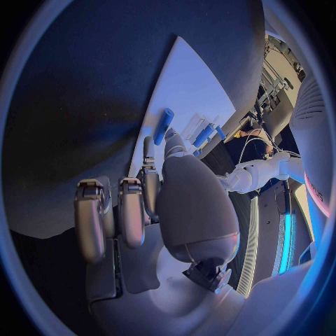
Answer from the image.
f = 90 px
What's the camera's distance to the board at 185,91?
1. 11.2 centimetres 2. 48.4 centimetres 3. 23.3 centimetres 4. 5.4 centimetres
1
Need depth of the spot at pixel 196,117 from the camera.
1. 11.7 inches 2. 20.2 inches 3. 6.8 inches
3
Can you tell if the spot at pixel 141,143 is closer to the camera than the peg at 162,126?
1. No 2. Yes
1
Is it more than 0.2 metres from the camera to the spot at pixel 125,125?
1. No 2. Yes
1
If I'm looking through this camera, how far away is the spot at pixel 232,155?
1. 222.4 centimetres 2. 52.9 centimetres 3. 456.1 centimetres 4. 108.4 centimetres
1
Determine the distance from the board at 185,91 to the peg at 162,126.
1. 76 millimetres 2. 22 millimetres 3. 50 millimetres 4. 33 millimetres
3
